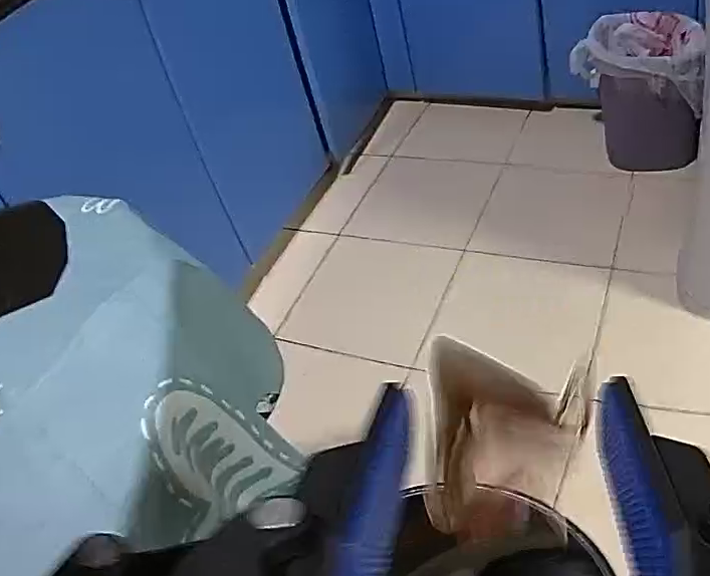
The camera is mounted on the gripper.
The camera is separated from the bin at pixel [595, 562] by 331 millimetres.
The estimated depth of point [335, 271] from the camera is 1289 millimetres.
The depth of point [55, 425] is 342 millimetres.
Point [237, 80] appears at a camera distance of 1149 millimetres.
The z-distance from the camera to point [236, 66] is 1137 millimetres.
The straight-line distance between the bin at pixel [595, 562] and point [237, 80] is 1065 millimetres.
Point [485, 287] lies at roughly 1141 millimetres from the camera.
